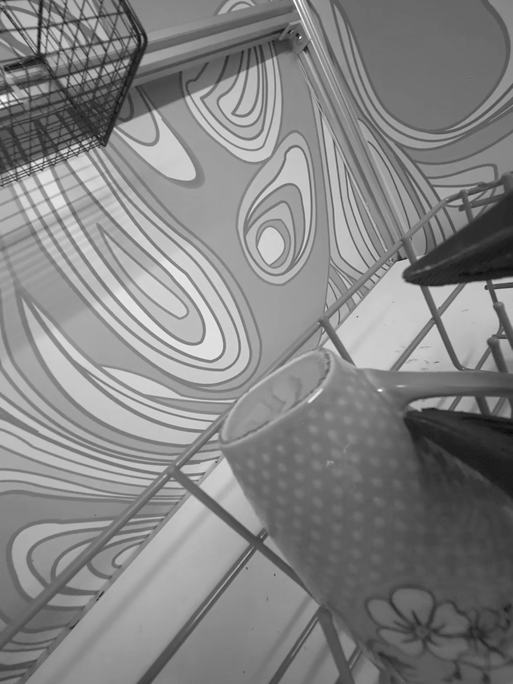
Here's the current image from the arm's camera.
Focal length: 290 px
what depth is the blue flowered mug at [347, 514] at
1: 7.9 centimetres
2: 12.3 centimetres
1
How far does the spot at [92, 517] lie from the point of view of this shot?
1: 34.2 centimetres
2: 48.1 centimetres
1
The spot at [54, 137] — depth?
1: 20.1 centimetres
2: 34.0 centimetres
2
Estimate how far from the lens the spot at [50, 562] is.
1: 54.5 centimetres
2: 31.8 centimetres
2
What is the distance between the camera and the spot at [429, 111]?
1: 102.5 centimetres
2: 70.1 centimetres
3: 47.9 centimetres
3
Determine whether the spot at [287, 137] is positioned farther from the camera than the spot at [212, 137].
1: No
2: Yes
2
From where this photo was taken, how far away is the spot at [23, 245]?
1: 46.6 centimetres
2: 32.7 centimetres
2
